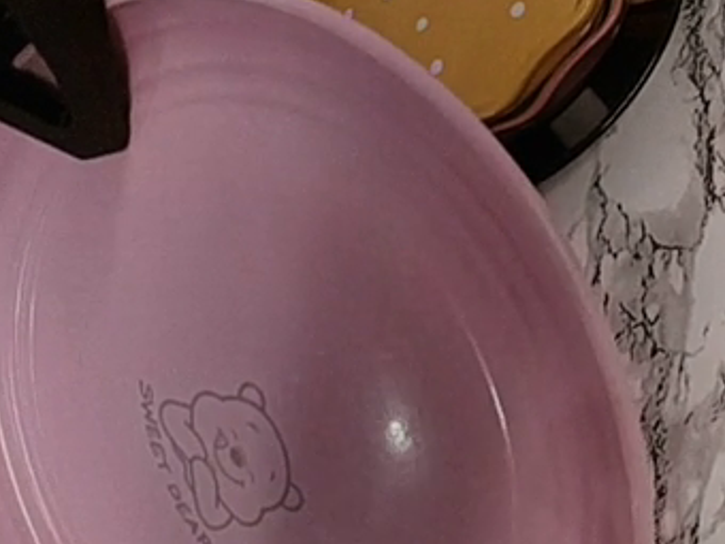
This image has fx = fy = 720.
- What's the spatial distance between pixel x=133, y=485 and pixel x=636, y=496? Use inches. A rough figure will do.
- 5 inches
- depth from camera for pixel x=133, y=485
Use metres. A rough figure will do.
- 0.18 metres
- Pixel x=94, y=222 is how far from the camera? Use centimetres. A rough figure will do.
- 17 centimetres
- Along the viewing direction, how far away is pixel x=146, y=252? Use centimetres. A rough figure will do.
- 17 centimetres
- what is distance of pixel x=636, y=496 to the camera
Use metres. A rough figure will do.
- 0.09 metres
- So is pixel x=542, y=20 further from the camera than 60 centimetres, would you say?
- no
